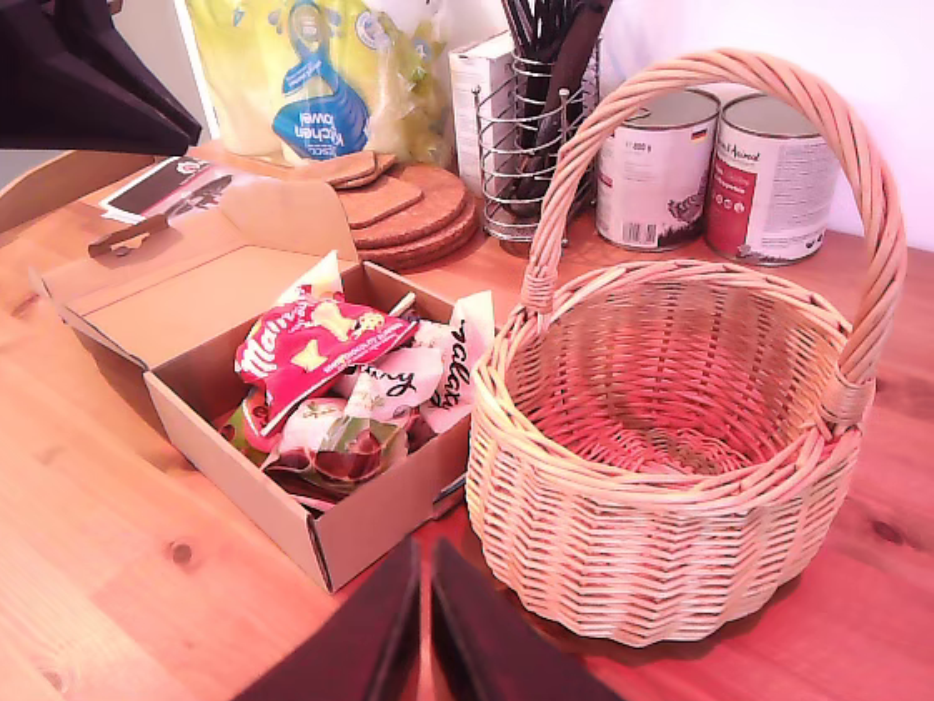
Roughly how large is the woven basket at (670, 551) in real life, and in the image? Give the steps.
True size ≈ 26.5 cm
Edge pixels: (579, 634), (803, 71)
Size in the image = sqrt((803 - 579)^2 + (634 - 71)^2) = 606 px
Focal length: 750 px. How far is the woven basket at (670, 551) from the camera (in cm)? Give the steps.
Distance = focal length * true size / size in the image = 750 * 26.5 / 606 = 32.8 cm
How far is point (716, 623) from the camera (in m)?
0.363
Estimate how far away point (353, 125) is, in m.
0.852
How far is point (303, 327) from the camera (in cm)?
50.8
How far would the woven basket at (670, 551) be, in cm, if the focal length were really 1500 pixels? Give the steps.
Distance = focal length * true size / size in the image = 1500 * 26.5 / 606 = 65.6 cm
